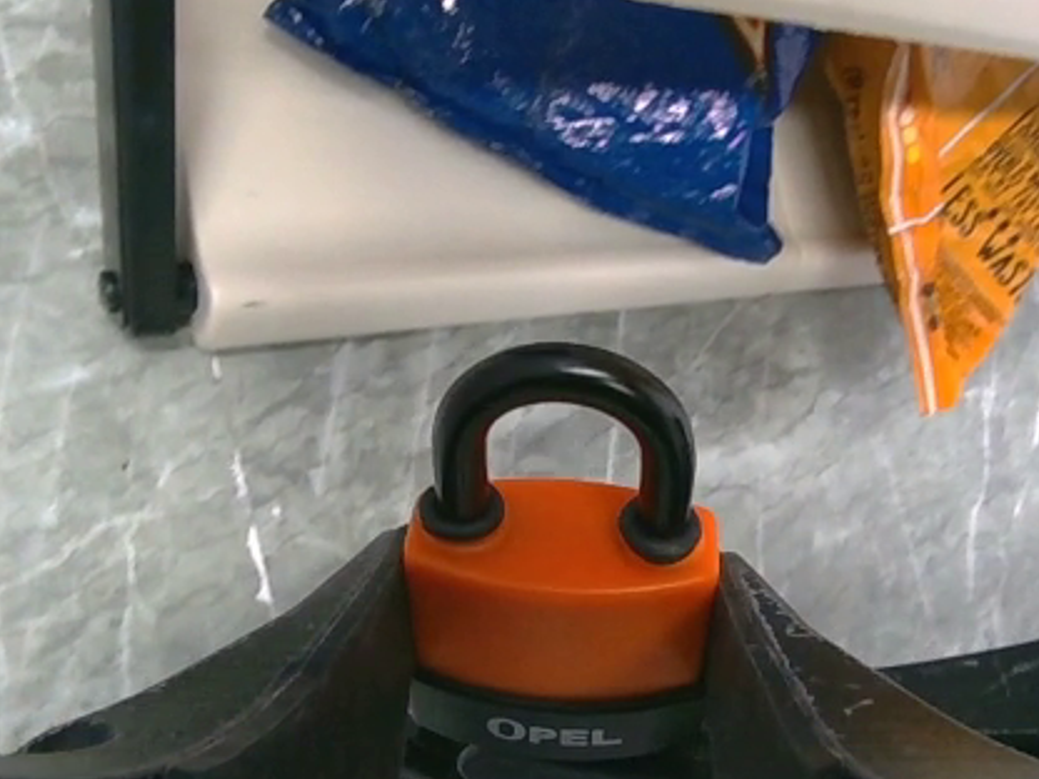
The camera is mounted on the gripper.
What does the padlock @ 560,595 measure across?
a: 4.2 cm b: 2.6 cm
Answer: a
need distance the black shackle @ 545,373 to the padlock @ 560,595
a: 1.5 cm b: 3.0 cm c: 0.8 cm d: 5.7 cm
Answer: b
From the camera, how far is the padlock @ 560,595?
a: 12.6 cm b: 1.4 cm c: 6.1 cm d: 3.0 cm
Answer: a
